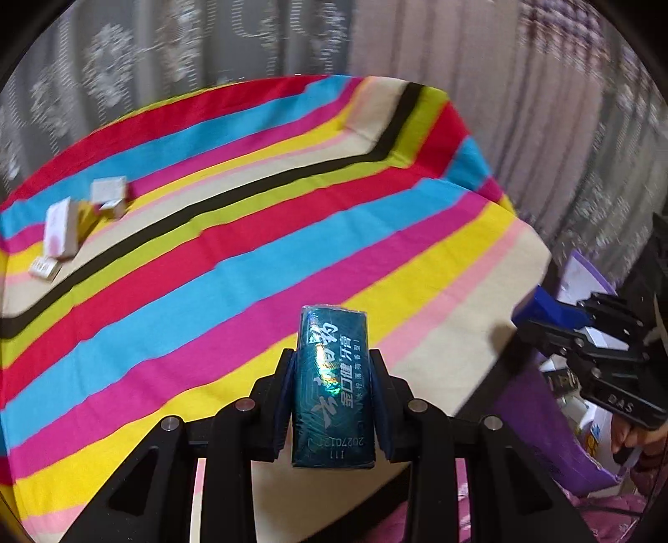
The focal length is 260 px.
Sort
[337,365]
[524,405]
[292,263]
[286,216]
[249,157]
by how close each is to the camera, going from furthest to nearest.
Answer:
1. [249,157]
2. [286,216]
3. [292,263]
4. [524,405]
5. [337,365]

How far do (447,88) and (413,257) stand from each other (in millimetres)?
453

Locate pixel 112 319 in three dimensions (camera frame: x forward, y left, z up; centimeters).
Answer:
(18.8, 21.8, -3.6)

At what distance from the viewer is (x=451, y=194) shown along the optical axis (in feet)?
1.138

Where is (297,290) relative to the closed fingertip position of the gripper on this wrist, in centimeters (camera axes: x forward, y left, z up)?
(9.1, 2.7, 2.9)

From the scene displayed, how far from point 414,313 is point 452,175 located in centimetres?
29.1

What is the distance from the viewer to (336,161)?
411 mm

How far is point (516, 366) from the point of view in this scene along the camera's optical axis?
0.173 metres

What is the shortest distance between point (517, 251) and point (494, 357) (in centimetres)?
18.1

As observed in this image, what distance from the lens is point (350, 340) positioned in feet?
0.353

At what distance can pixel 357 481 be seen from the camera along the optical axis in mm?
124

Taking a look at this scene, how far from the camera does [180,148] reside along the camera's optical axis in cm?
38.0

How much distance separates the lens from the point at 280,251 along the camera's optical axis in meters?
0.254

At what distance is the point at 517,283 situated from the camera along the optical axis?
0.779 feet

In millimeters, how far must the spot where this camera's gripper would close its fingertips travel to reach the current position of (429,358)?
96

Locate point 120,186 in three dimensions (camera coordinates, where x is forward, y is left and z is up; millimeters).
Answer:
(302, 351, 163)

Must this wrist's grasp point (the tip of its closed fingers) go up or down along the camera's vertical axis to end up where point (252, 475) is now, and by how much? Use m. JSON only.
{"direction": "down", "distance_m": 0.086}

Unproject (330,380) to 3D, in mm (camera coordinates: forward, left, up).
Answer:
(95, 0, -37)

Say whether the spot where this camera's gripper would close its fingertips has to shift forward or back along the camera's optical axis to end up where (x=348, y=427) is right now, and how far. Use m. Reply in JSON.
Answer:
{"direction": "back", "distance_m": 0.046}

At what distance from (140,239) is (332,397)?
0.324m

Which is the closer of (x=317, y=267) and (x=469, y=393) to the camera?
(x=469, y=393)

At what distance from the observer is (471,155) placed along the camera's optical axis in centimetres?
32.4

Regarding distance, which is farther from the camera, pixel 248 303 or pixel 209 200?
pixel 209 200

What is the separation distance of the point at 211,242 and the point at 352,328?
21.8 centimetres

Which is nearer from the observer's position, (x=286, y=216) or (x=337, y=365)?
(x=337, y=365)

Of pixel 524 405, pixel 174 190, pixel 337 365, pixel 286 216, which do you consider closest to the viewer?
pixel 337 365

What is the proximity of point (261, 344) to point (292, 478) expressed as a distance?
100mm
